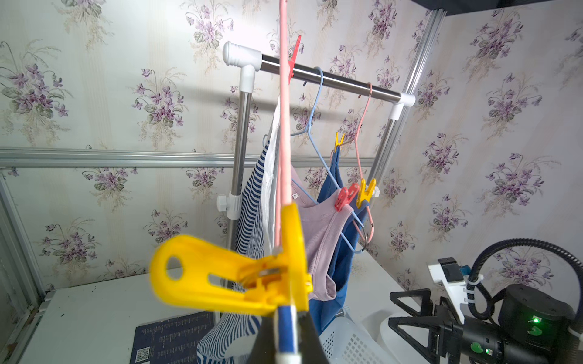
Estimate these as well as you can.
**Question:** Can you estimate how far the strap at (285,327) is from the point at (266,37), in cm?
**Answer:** 66.7

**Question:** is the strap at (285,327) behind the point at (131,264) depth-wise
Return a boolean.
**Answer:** false

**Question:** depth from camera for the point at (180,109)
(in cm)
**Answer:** 54.9

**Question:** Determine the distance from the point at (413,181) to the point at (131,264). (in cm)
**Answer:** 108.0

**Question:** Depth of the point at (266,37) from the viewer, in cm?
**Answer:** 57.8

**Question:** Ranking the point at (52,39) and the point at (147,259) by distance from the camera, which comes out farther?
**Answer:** point at (147,259)

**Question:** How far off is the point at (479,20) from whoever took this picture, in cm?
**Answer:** 66.5

